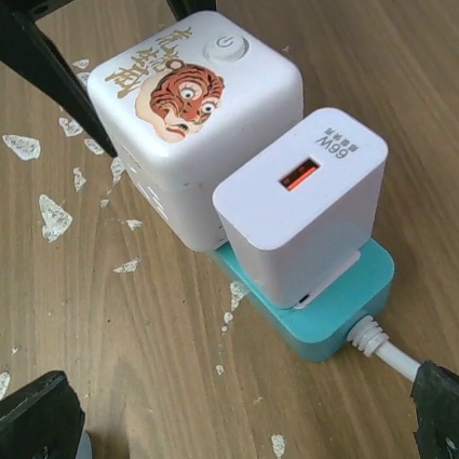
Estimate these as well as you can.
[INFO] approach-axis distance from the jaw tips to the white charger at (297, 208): 37 mm
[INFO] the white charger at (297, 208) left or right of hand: Right
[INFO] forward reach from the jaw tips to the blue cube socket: 52 mm
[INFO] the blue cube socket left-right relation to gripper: Right
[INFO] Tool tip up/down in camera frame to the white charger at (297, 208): Up
